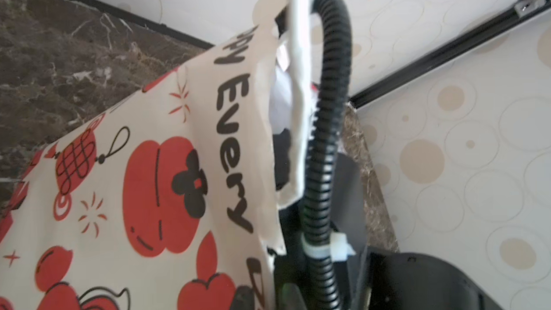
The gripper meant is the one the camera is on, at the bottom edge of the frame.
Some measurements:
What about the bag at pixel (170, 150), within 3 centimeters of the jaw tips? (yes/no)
No

